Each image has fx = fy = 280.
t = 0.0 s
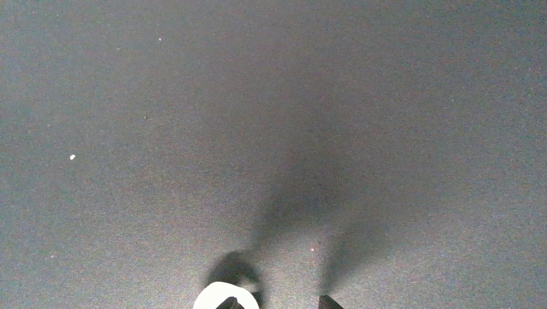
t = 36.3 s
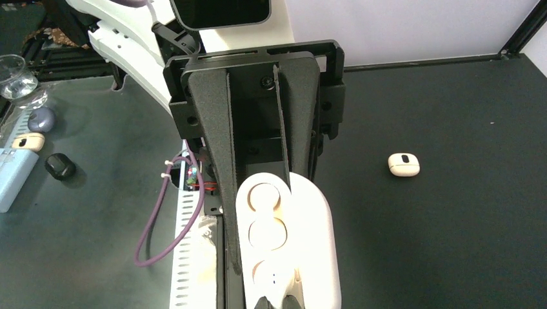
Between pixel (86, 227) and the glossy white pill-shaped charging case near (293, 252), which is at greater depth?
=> pixel (86, 227)
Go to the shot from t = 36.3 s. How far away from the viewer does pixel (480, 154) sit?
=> 0.539 metres
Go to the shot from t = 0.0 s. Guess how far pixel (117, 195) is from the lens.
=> 0.125 metres
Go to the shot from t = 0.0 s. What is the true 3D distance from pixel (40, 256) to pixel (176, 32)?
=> 0.122 metres
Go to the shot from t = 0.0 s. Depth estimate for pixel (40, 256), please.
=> 0.130 metres
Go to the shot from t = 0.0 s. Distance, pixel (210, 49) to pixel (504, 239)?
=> 0.142 metres
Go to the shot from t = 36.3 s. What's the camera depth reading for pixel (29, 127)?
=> 0.577 metres
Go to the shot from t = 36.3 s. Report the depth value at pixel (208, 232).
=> 0.467 metres
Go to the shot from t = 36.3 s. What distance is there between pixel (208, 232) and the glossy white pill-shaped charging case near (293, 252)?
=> 0.391 metres
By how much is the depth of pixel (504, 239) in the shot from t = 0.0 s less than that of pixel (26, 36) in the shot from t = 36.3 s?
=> 0.675 metres
